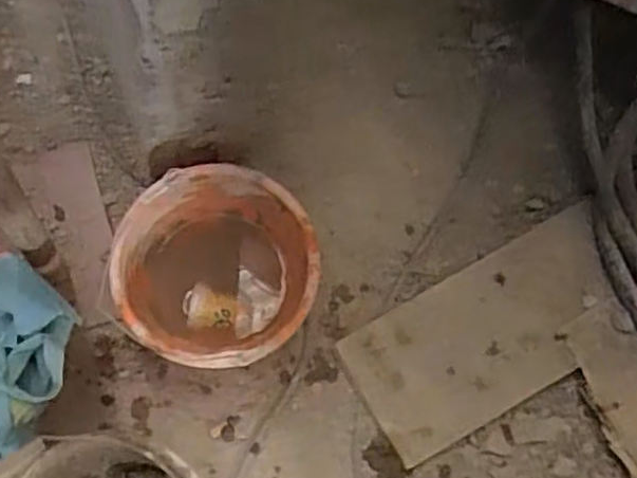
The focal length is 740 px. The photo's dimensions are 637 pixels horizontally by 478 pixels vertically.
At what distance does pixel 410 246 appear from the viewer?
1.136 metres

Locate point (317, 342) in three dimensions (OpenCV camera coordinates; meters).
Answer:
(-0.003, 0.144, 1.042)

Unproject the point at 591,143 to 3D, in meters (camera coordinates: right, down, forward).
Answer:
(0.411, -0.145, 1.185)

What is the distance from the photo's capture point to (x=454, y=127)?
1.223 metres

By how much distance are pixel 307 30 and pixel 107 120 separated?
38.0 centimetres

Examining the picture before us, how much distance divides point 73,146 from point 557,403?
78.5 centimetres

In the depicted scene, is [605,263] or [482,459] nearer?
[482,459]

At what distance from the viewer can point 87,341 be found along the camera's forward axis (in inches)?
38.81

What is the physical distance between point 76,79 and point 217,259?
1.148ft

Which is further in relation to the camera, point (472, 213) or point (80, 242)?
point (472, 213)

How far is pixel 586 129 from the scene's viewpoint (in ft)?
3.903

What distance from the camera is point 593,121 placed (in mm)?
1199

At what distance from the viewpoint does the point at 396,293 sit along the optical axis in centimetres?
109.6

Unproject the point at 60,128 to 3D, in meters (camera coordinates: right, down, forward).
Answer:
(-0.390, -0.168, 1.092)

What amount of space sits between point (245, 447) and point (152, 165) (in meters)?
0.405

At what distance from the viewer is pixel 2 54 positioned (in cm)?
110.8

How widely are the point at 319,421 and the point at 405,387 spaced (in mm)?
122

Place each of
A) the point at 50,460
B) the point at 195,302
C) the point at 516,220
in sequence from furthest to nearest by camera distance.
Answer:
the point at 516,220 > the point at 195,302 > the point at 50,460

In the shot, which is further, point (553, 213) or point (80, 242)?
point (553, 213)

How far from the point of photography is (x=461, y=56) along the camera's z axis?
4.108ft

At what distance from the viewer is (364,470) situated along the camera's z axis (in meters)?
0.981

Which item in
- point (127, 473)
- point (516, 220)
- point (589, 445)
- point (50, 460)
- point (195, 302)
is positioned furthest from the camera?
point (516, 220)

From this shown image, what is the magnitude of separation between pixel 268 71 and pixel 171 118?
0.899 feet
